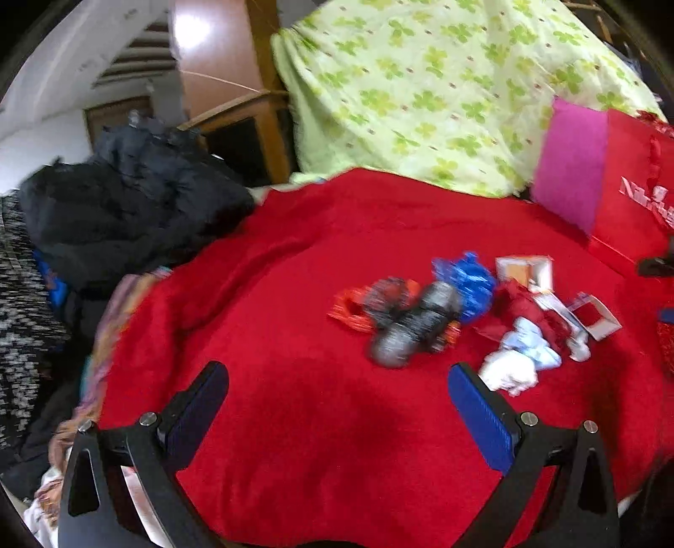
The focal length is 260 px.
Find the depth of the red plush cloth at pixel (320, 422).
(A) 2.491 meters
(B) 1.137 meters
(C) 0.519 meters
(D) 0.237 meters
(D) 0.237 meters
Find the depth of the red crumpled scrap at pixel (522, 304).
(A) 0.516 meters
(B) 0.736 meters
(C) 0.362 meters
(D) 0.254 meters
(D) 0.254 meters
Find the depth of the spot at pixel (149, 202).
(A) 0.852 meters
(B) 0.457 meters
(B) 0.457 meters
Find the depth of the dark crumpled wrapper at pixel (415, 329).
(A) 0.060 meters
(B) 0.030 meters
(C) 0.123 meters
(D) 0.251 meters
(D) 0.251 meters
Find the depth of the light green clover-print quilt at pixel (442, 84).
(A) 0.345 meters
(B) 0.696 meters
(B) 0.696 meters
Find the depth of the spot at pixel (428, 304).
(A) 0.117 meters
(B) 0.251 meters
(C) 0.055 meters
(B) 0.251 meters
